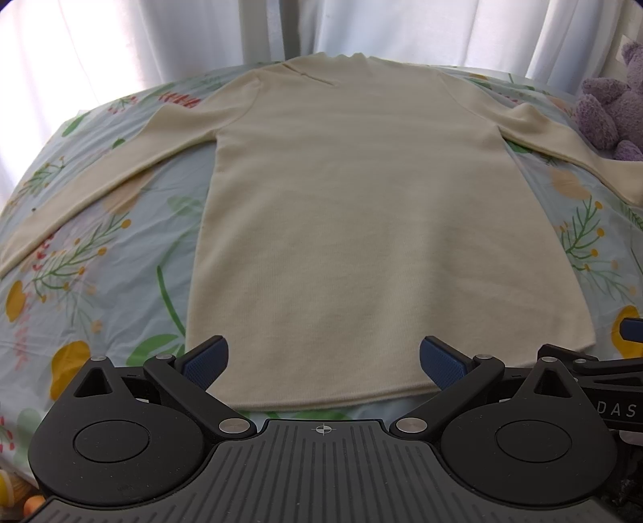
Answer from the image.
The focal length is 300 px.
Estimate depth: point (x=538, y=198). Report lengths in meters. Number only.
0.288
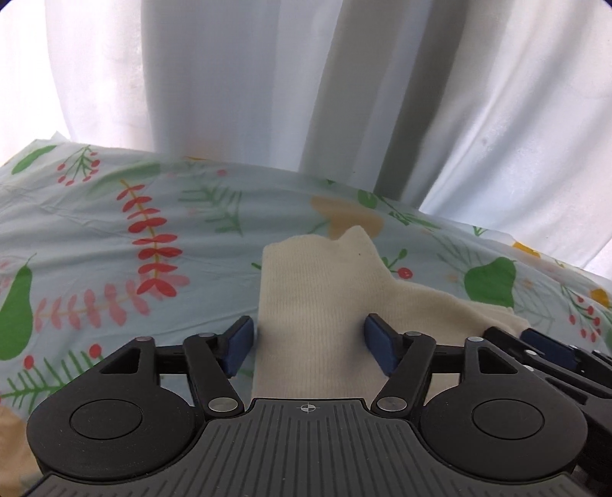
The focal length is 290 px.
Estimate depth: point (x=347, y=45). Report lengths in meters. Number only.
0.183
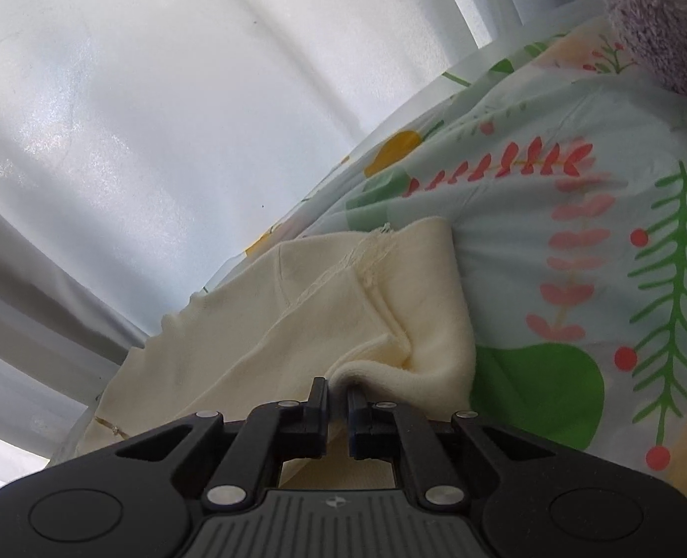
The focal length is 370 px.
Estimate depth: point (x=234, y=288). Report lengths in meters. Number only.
0.295
